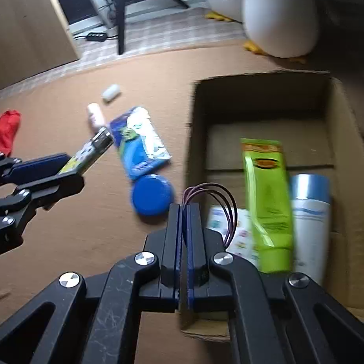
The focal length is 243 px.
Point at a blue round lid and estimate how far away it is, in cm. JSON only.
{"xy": [151, 199], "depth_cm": 27.1}
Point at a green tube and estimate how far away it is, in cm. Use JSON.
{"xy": [267, 201], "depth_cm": 21.5}
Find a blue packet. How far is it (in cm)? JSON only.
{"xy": [140, 143], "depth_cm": 32.1}
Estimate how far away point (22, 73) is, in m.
0.52
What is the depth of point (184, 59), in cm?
39.7
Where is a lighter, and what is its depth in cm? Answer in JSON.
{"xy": [90, 152], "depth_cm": 17.0}
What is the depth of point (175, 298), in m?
0.07
